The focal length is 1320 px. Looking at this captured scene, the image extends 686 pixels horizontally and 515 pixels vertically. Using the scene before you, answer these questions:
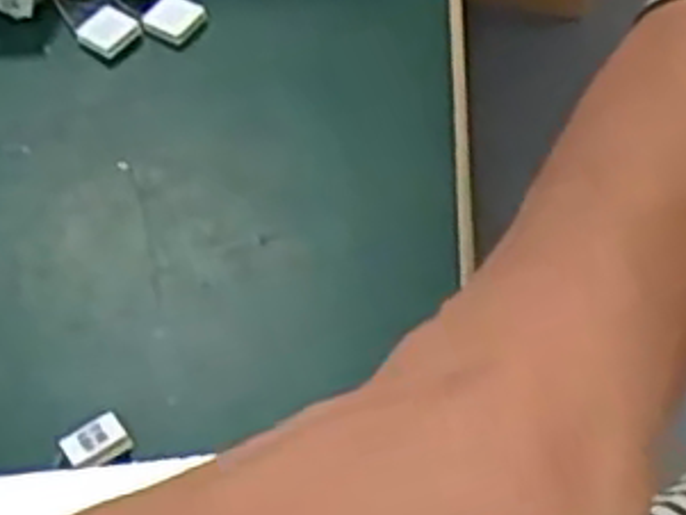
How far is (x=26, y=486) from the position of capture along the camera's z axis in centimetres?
31.2

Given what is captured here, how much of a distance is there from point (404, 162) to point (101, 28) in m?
0.11

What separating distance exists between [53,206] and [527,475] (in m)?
0.24

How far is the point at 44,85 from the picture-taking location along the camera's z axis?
416 millimetres

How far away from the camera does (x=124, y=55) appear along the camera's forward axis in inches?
16.68

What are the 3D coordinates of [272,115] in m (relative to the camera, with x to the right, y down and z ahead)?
(-0.022, -0.045, 0.418)

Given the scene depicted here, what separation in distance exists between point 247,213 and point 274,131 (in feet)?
0.10

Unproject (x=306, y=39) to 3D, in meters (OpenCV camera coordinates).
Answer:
(-0.012, -0.073, 0.440)

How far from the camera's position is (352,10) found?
0.45 metres

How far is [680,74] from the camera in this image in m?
0.30

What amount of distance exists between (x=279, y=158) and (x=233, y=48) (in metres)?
0.05

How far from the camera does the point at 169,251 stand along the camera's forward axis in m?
0.39

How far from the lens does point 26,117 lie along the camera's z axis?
41.0cm

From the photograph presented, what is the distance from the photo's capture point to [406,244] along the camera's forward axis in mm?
404

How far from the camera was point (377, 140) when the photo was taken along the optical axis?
0.42m

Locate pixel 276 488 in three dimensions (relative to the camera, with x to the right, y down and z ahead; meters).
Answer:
(-0.009, 0.032, 0.187)
